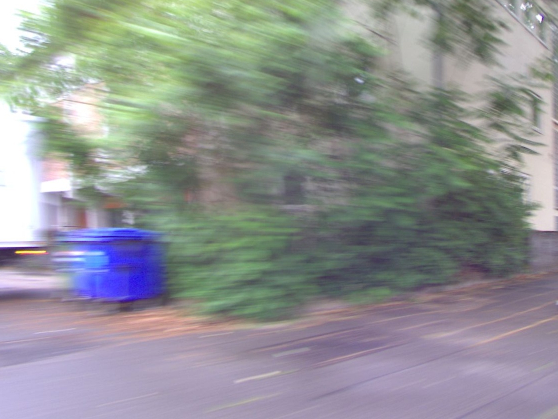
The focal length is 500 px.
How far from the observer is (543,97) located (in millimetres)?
16568

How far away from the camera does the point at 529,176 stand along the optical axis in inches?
591

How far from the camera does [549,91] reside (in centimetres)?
1690

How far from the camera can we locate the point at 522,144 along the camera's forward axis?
47.5ft

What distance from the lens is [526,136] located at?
15.1 metres

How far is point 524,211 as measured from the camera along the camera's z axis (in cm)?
1479

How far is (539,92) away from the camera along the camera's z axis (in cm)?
1635

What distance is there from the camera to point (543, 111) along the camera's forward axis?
54.2ft

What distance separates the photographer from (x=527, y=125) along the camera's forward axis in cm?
1485
